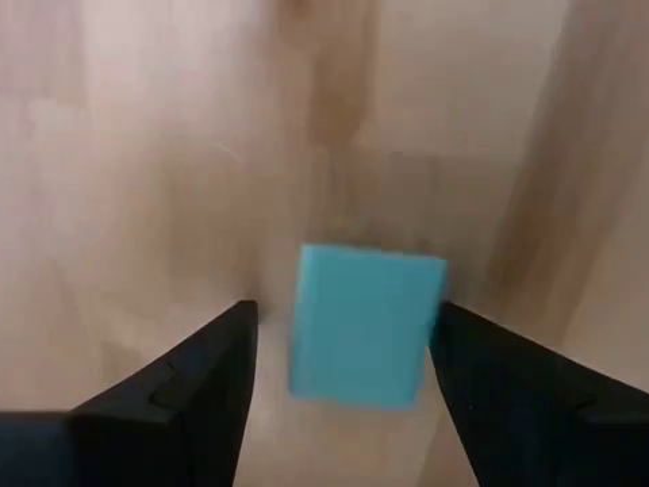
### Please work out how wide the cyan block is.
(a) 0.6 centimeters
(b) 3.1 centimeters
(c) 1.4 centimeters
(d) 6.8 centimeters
b

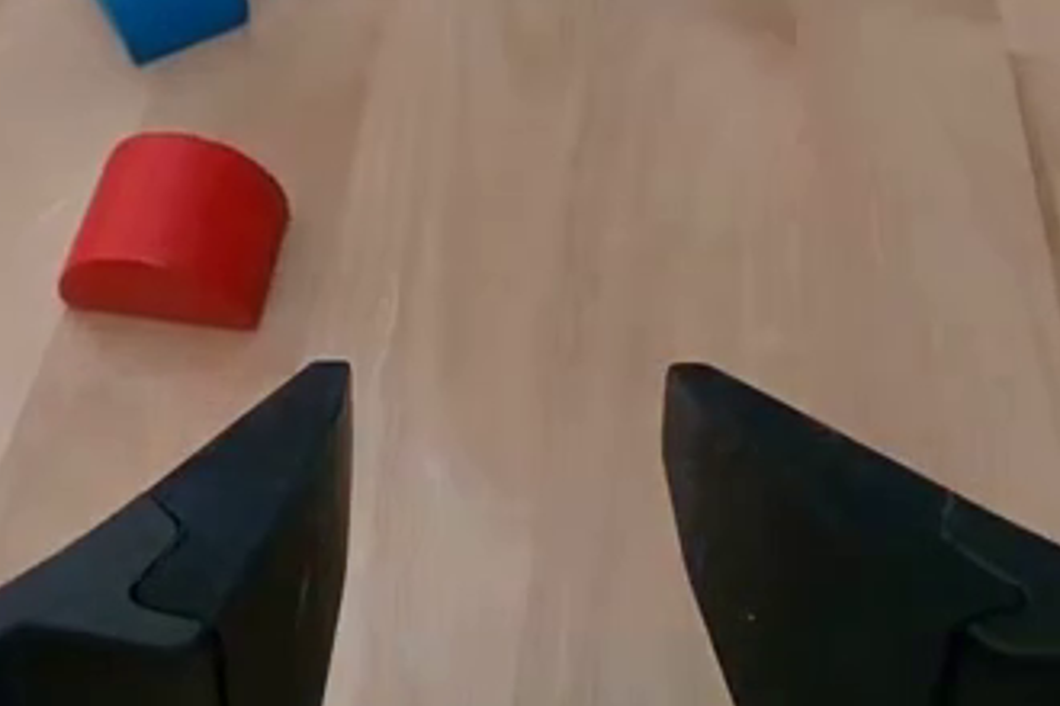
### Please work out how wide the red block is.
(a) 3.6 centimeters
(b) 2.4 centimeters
a

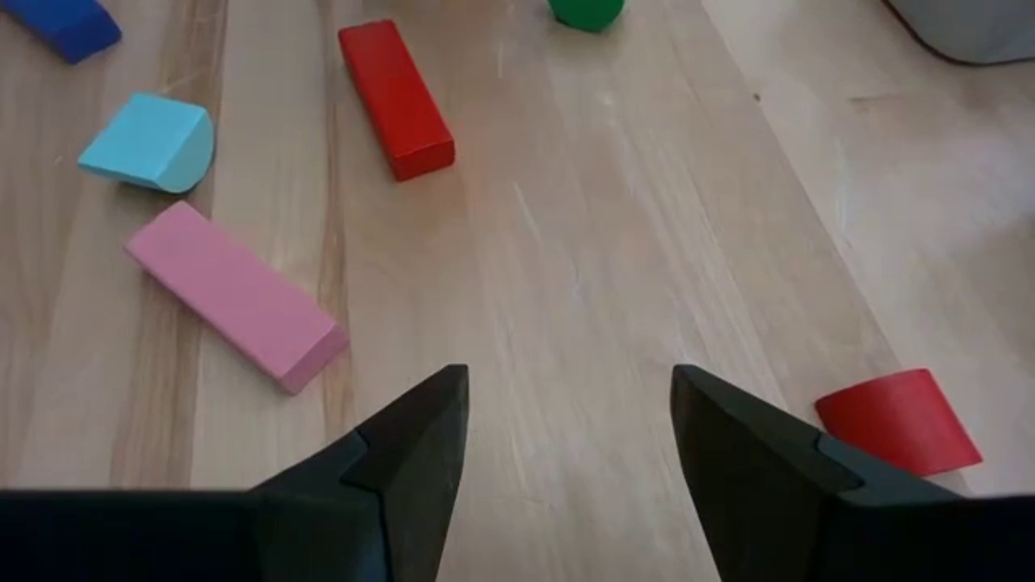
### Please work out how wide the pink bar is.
2.3 centimeters

